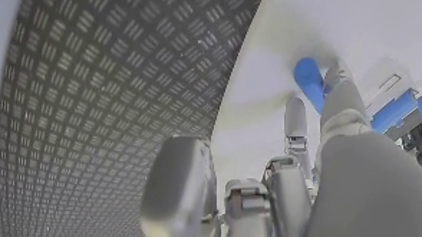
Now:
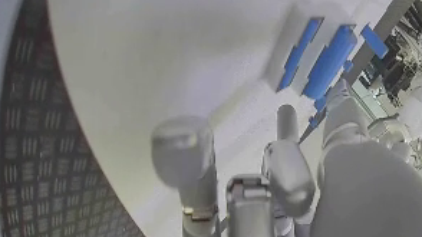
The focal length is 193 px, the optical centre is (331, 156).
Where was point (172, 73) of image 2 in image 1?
[298, 59]
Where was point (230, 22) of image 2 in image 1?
[345, 48]
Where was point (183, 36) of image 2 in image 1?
[317, 39]
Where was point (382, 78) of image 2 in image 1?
[417, 151]
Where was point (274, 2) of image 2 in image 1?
[373, 49]
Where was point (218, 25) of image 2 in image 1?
[338, 46]
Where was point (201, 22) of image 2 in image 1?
[331, 37]
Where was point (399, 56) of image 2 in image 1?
out of view
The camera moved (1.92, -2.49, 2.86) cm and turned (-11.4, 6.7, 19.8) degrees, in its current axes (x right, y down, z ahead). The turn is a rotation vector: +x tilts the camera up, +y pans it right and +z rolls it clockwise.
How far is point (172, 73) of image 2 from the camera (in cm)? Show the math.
Same point in image 1: (298, 59)
Lens distortion: too large to triangulate
Depth by eye ≈ 6.3 cm
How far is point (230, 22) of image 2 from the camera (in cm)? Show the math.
Same point in image 1: (345, 48)
Lens distortion: too large to triangulate
Depth by eye ≈ 7.3 cm
